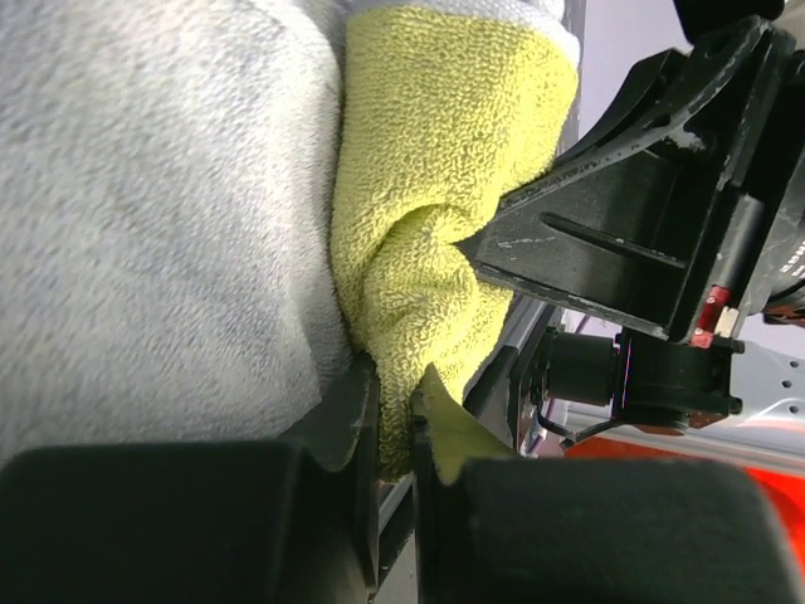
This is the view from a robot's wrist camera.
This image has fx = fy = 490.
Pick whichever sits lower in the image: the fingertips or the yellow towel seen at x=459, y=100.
In the image, the fingertips appear lower than the yellow towel seen at x=459, y=100.
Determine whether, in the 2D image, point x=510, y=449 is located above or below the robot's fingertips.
In the 2D image, point x=510, y=449 is below the robot's fingertips.
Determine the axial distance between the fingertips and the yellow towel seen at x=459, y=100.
0.038 m from the fingertips.
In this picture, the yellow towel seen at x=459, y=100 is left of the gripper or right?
Pretty sure it's right.
